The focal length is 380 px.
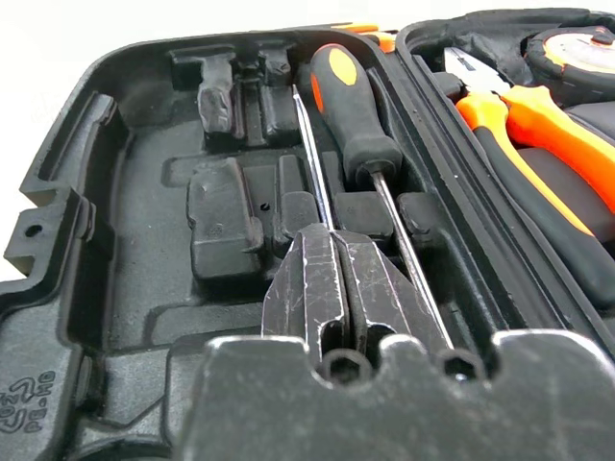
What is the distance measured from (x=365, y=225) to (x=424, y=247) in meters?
0.021

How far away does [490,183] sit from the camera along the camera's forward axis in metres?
0.131

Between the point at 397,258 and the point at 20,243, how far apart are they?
0.116 meters

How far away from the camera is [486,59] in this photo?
7.89 inches

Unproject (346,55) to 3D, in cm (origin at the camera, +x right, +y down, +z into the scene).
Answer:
(2.0, -8.3, 18.1)

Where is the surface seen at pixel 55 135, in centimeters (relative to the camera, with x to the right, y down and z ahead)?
(-9.5, -3.5, 14.3)

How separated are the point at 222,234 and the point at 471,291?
0.079 metres

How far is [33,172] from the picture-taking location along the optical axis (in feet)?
0.428

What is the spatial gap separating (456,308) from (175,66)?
0.572 feet

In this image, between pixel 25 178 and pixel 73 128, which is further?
pixel 73 128

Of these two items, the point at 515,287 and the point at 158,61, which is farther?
the point at 158,61

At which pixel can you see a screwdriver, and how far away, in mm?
[356, 109], 158 mm

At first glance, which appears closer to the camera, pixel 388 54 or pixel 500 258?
pixel 500 258

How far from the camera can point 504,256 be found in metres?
0.113

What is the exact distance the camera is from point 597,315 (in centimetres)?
10.3

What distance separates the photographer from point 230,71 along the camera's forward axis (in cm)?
18.5

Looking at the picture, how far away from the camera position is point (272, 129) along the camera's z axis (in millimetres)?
172

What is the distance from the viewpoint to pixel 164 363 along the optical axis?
10.2 centimetres
